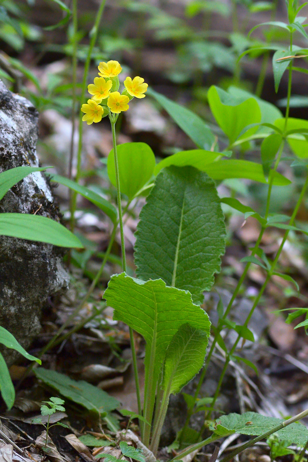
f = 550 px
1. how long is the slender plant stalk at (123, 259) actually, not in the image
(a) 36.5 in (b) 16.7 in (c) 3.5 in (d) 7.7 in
d
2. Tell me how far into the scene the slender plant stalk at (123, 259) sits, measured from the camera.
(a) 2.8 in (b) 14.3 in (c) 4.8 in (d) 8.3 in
b
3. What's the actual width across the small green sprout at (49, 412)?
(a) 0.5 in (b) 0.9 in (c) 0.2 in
b
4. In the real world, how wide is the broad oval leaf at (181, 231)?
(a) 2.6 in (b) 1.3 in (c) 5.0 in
a
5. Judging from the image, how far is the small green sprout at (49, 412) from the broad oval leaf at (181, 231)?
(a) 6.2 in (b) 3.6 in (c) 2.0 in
a
